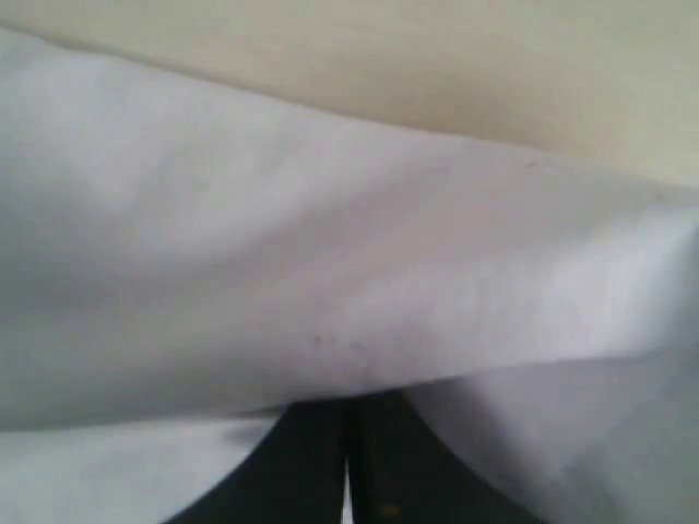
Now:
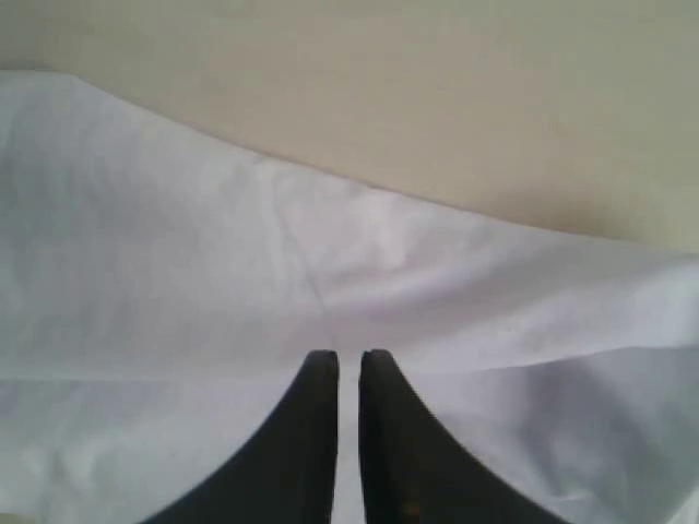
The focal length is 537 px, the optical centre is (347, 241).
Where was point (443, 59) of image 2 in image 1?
out of view
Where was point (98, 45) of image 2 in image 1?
out of view
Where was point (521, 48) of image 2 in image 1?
out of view
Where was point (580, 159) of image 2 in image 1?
out of view
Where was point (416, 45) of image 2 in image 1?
out of view
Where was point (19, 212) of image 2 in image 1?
out of view
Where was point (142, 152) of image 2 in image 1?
out of view
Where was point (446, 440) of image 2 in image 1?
on the gripper
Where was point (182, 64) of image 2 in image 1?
out of view
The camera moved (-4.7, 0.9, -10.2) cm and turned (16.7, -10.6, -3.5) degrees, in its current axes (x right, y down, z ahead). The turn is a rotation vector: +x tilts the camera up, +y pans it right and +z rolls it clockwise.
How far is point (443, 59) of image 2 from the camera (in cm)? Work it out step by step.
Same point in image 1: out of view, so can't triangulate
Estimated depth ≈ 21.0 cm
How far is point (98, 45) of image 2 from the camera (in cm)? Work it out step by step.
Same point in image 1: out of view, so can't triangulate
Estimated depth ≈ 24.4 cm
